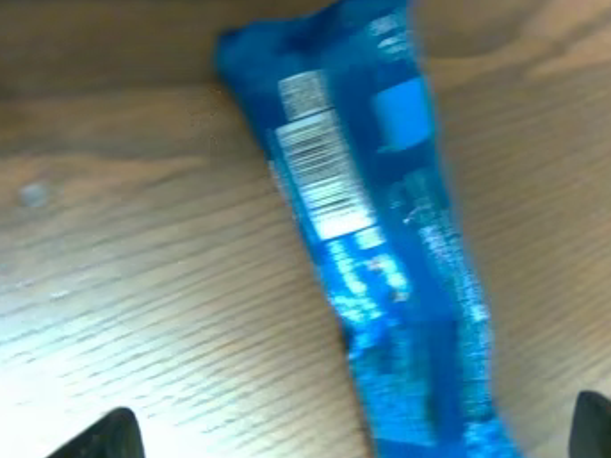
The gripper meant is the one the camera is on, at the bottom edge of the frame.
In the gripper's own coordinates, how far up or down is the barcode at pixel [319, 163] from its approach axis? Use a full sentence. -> The up/down move of the end effector in its own frame that lines it up with the barcode at pixel [319, 163] is 0.8 inches up.
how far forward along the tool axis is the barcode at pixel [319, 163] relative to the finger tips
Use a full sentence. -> For the fingertips to be even with the barcode at pixel [319, 163], the arm must advance 3.8 inches.
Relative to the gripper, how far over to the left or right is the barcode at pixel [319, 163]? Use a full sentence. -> Measured sideways from the fingers, the position of the barcode at pixel [319, 163] is 0.3 inches left.
